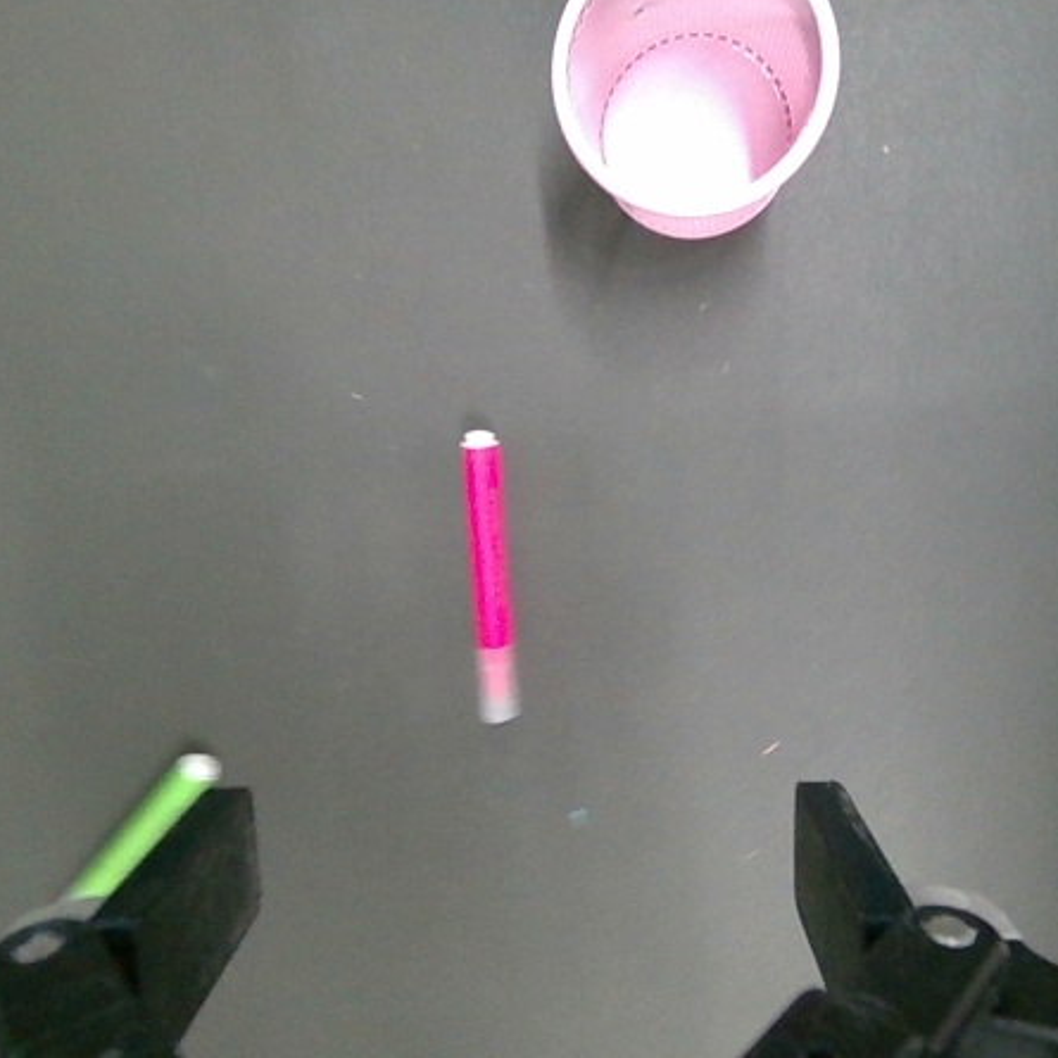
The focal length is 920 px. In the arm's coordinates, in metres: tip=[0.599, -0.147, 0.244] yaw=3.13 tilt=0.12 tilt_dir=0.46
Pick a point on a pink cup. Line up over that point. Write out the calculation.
Pink cup: at (700, 34)
Going straight down, the gripper lands at: (624, 557)
Error right in the image: about 0.034 m
Error up in the image: about 0.216 m
Image right, in the arm's axes = (cos(yaw), sin(yaw)) = (cos(3.13), sin(3.13)) = (-1.000, 0.012)
Image up, in the arm's axes = (-sin(yaw), cos(yaw)) = (-0.012, -1.000)
Move = error right * image right + error up * image up = 0.034 * (-1.000, 0.012) + 0.216 * (-0.012, -1.000) = (-0.037, -0.216) m
New position = tip + move = (0.599, -0.147) + (-0.037, -0.216) = (0.562, -0.363) m
Distance to move = sqrt((-0.037)^2 + (-0.216)^2) = 0.219 m
Lined up to begin with (within 0.02 m)? 0.219 >= 0.02, so no
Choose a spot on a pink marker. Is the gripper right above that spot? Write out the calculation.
Pink marker: at (481, 450)
Going straight down, the gripper lands at: (624, 557)
Error right in the image: about -0.062 m
Error up in the image: about 0.049 m
Image right, in the arm's axes = (cos(yaw), sin(yaw)) = (cos(3.13), sin(3.13)) = (-1.000, 0.012)
Image up, in the arm's axes = (-sin(yaw), cos(yaw)) = (-0.012, -1.000)
Move = error right * image right + error up * image up = -0.062 * (-1.000, 0.012) + 0.049 * (-0.012, -1.000) = (0.061, -0.050) m
New position = tip + move = (0.599, -0.147) + (0.061, -0.050) = (0.660, -0.197) m
Distance to move = sqrt(0.061^2 + (-0.050)^2) = 0.079 m
Lined up (within 0.02 m)? 0.079 >= 0.02, so no
